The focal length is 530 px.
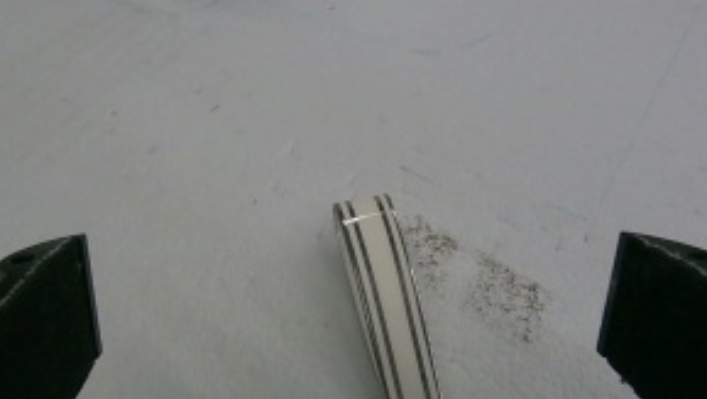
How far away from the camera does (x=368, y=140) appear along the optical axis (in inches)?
8.22

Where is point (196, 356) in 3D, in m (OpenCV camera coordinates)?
(-0.047, 0.047, 0.151)

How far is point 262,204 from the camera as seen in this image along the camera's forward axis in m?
0.188

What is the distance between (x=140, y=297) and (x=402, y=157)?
106 millimetres

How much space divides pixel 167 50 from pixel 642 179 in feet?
0.667

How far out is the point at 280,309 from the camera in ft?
0.531

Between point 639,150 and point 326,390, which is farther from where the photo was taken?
point 639,150

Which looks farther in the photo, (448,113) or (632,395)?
(448,113)

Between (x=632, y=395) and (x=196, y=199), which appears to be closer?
(x=632, y=395)

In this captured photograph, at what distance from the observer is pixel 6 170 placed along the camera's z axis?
196mm

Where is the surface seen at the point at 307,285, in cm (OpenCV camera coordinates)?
(-1.5, 2.7, 16.8)

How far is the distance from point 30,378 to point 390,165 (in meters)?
0.151

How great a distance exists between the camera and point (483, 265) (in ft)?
0.571

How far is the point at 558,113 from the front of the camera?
22.0 centimetres

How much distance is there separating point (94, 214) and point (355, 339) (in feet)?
0.343

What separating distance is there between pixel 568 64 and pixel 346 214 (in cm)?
13.5

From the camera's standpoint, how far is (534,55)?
0.244 metres

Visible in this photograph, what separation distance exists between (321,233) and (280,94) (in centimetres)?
7.4

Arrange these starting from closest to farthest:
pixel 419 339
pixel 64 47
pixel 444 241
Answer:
1. pixel 419 339
2. pixel 444 241
3. pixel 64 47

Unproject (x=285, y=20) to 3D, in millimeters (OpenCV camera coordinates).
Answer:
(-34, -86, 260)

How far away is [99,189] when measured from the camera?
190 millimetres

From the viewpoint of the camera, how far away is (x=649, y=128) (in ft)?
0.707

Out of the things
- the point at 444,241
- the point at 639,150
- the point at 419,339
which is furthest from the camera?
the point at 639,150
